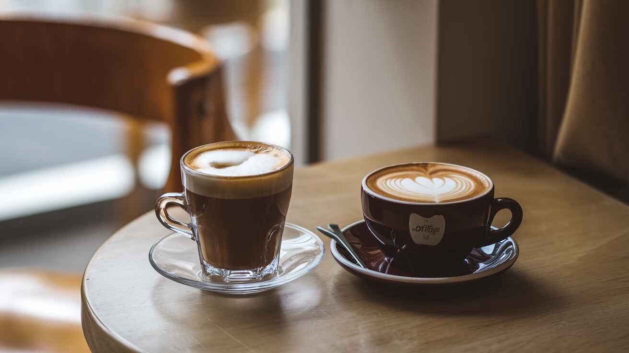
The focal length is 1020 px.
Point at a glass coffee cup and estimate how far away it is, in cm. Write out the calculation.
Pixel: (233, 206)
Edge pixels: (231, 280), (236, 141)
Apparent size = √((236 − 231)² + (280 − 141)²) = 139 px
True size ≈ 10.9 cm
Depth = focal length × true size ÷ apparent size = 1020 × 10.9 ÷ 139 = 80.0 cm
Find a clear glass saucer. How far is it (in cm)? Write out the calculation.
Pixel: (191, 274)
Edge pixels: (152, 265), (322, 258)
Apparent size = √((322 − 152)² + (265 − 258)²) = 170 px
True size ≈ 13.7 cm
Depth = focal length × true size ÷ apparent size = 1020 × 13.7 ÷ 170 = 82.2 cm
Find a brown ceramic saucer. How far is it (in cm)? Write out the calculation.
Pixel: (401, 272)
Edge pixels: (333, 255), (511, 264)
Apparent size = √((511 − 333)² + (264 − 255)²) = 178 px
True size ≈ 13.9 cm
Depth = focal length × true size ÷ apparent size = 1020 × 13.9 ÷ 178 = 79.7 cm
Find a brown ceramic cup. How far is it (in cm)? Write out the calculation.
Pixel: (435, 220)
Edge pixels: (365, 219), (520, 221)
Apparent size = √((520 − 365)² + (221 − 219)²) = 155 px
True size ≈ 11.9 cm
Depth = focal length × true size ÷ apparent size = 1020 × 11.9 ÷ 155 = 78.3 cm
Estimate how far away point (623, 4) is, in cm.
99.6
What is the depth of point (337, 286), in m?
0.795
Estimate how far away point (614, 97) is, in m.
1.023
